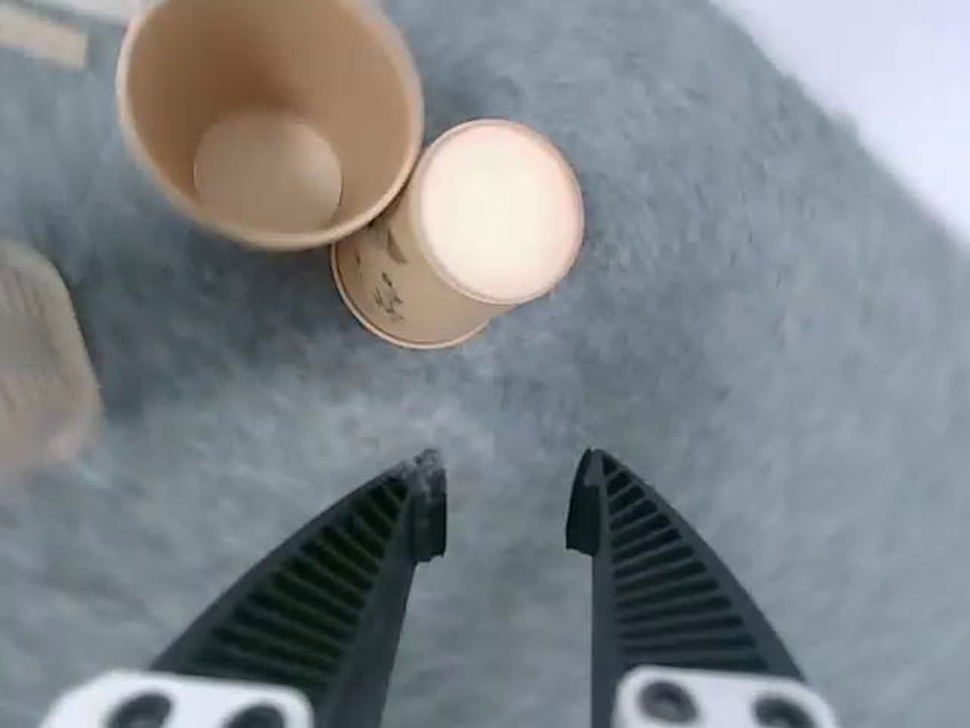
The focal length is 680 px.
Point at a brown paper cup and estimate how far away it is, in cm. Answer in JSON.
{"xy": [270, 114], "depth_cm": 25.8}
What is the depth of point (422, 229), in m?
0.205
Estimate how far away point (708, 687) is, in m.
0.076
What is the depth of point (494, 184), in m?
0.212
